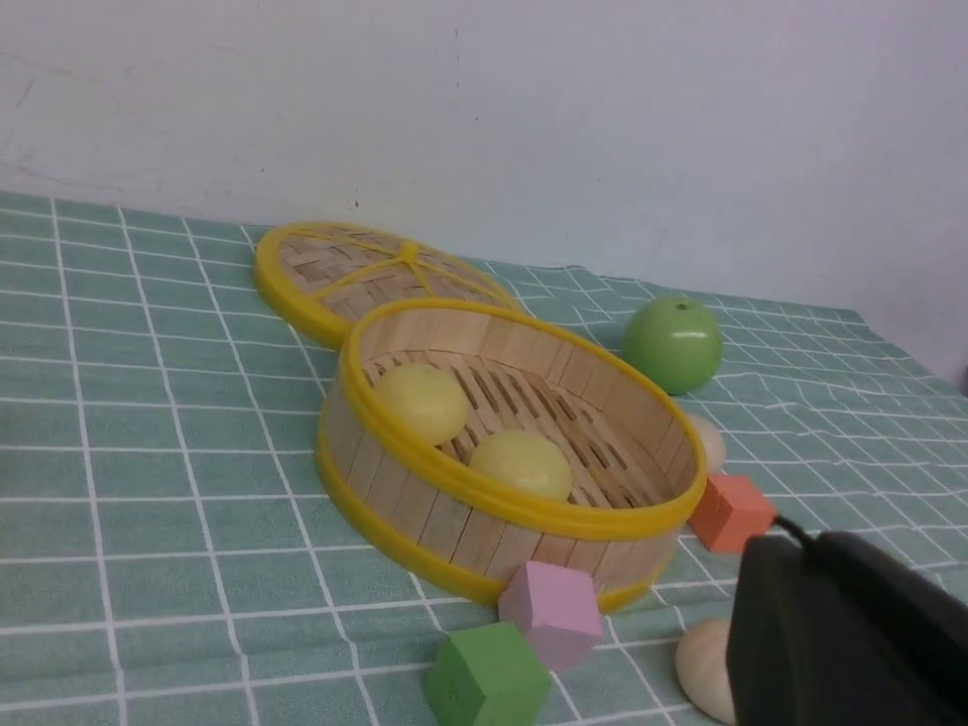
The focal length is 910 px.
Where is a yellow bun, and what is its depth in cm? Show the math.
Position in the image: (421, 394)
Edge pixels: (392, 369), (462, 430)
Size in pixels = sqrt((462 - 392)^2 + (430 - 369)^2) = 93 px
Actual size ≈ 5.2 cm
Depth = focal length * actual size / size in pixels = 910 * 5.2 / 93 = 50.9 cm
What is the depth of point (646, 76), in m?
0.844
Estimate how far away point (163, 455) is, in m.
0.471
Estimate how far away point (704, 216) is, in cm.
97.5
